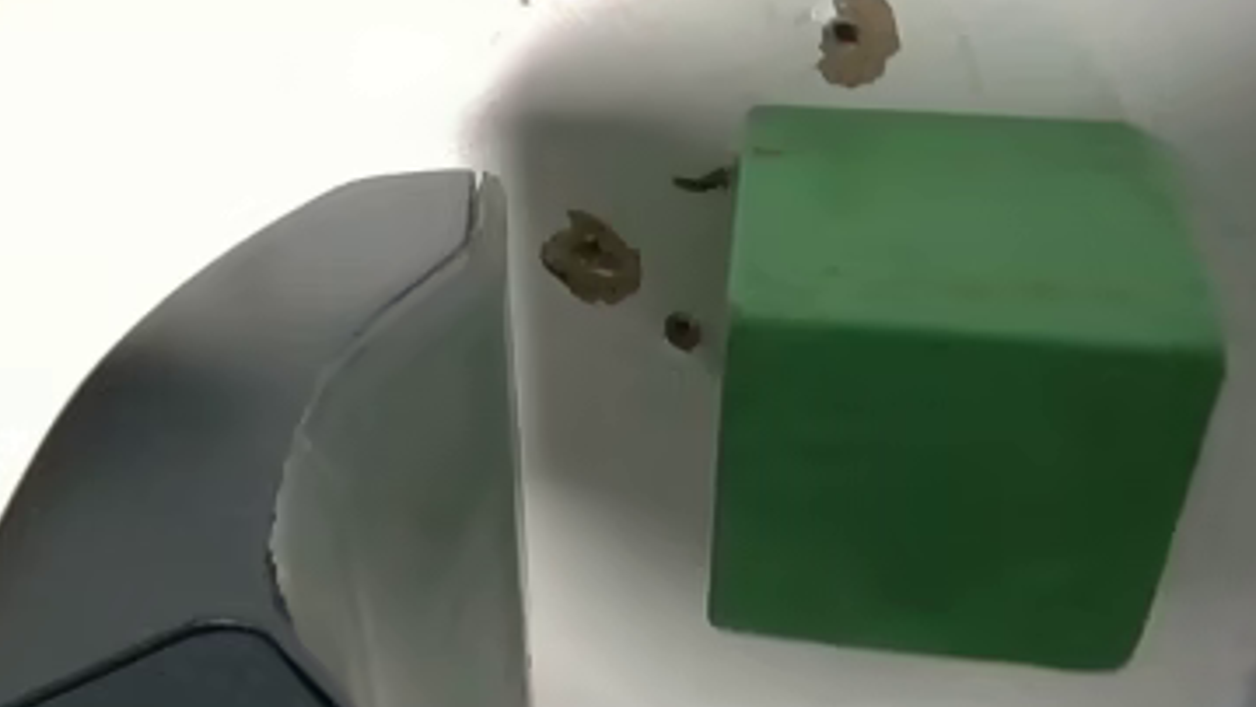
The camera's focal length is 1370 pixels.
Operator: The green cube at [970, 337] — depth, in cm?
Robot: 11.2
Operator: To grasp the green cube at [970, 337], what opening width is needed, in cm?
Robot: 3.9
